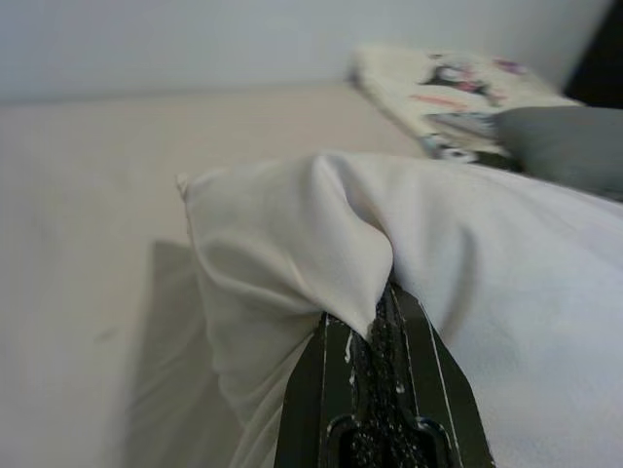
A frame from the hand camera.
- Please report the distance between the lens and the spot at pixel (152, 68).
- ~0.858 m
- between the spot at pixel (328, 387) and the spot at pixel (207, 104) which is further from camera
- the spot at pixel (207, 104)
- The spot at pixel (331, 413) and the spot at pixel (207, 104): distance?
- ~0.916 m
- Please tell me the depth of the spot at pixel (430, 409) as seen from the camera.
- ~0.066 m
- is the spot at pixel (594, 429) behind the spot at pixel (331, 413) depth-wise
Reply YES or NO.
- YES
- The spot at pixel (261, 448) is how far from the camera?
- ~0.086 m
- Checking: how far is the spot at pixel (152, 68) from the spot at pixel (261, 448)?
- ~0.941 m
